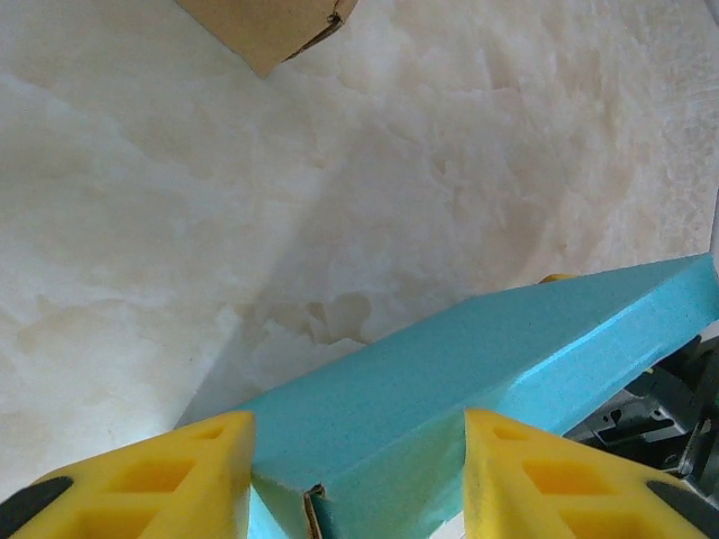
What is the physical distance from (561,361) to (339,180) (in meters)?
0.140

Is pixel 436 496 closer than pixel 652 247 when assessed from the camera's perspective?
Yes

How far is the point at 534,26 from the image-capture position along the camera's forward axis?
308mm

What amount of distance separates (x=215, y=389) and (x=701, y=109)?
642mm

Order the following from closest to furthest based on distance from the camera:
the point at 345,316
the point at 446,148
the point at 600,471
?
the point at 600,471 < the point at 345,316 < the point at 446,148

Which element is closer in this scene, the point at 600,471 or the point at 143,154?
the point at 600,471

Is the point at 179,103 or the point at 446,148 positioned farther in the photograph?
the point at 446,148

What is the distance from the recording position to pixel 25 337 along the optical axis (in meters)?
0.146

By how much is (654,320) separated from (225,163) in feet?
0.537

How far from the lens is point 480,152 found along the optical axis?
282 millimetres

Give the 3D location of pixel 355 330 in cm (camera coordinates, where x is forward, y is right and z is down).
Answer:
(23.0, 0.2, 3.0)

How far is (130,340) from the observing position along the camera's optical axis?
16.5 cm

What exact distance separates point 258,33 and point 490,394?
0.152 metres

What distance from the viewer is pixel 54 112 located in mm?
146

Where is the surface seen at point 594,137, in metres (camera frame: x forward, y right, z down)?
(0.373, 0.207, -0.115)

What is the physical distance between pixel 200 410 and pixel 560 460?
151 mm

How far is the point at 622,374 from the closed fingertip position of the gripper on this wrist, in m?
0.080

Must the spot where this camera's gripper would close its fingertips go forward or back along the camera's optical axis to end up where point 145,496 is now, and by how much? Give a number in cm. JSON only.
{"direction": "back", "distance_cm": 3.4}

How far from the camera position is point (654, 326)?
0.131m

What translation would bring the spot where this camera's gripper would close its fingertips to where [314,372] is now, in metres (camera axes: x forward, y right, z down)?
(0.111, -0.018, 0.012)

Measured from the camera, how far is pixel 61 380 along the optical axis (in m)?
0.152

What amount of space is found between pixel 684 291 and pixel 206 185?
176 millimetres

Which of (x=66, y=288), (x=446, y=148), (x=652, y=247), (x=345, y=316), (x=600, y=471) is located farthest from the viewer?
(x=652, y=247)

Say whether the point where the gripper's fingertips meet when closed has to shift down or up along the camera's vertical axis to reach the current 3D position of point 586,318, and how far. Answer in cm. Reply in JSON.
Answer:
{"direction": "up", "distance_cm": 2.1}

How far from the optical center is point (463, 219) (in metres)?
0.276

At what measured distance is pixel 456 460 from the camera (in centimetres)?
8.9

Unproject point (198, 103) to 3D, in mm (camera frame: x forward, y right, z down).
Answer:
(174, -61, -67)
